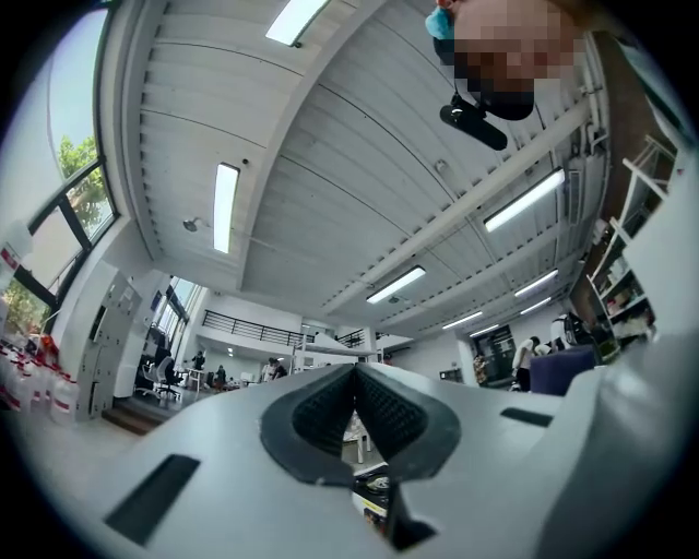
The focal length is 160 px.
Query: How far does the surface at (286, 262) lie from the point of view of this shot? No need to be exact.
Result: 2.6 meters
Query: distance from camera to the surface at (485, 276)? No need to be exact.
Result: 2.8 meters
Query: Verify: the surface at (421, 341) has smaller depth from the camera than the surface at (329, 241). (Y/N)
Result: N
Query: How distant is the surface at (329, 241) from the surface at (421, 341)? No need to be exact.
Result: 5.8 meters
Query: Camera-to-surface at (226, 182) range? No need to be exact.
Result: 1.1 meters
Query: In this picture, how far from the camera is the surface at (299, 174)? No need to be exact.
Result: 1.5 meters
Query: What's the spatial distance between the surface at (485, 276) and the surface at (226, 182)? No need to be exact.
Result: 4.3 meters
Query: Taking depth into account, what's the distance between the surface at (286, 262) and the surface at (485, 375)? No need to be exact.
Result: 5.6 meters
